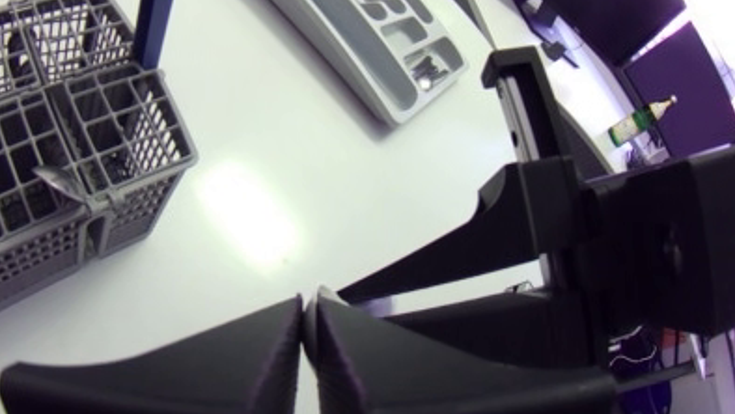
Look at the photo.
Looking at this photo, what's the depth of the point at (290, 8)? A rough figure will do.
47 centimeters
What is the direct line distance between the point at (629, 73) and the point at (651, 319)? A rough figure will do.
167 centimeters
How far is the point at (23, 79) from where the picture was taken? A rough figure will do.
15 centimeters
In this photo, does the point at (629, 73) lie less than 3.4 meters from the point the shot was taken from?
Yes
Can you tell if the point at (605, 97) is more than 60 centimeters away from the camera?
Yes
